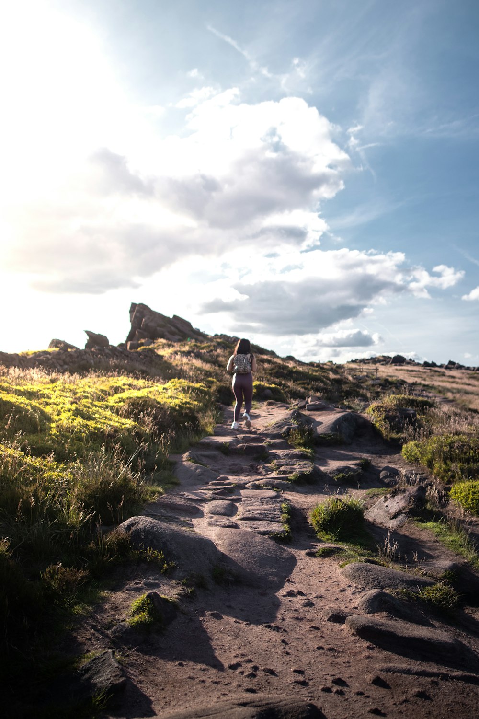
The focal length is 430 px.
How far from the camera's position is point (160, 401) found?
1435 centimetres

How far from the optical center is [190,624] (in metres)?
4.02

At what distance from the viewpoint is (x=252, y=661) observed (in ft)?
11.7

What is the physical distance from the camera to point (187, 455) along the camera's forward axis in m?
10.3

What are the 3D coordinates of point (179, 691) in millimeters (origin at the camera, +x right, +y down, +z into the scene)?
(-437, 2411, 3127)

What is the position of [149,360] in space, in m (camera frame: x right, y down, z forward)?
(-6.13, 0.08, 29.38)

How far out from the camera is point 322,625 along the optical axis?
429cm

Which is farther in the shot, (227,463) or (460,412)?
(460,412)

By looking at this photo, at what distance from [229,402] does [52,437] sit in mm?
12164

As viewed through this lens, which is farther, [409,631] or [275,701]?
[409,631]

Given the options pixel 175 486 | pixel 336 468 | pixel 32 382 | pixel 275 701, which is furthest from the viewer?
pixel 32 382

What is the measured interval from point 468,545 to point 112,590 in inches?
199

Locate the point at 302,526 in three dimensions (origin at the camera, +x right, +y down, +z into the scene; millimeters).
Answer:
(1029, 2720, 7031)

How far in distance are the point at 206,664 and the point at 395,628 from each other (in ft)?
5.93

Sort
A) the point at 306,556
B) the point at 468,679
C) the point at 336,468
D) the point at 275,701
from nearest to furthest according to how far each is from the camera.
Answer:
the point at 275,701 < the point at 468,679 < the point at 306,556 < the point at 336,468

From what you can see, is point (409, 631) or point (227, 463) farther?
point (227, 463)

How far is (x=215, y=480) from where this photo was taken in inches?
358

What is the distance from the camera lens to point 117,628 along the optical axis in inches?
145

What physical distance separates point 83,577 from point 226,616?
1.51 m

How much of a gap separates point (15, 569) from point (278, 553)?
330 centimetres

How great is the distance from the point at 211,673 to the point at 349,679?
3.62 feet

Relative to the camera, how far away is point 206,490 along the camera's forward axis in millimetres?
8320

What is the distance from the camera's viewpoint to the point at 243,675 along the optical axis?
11.0 feet
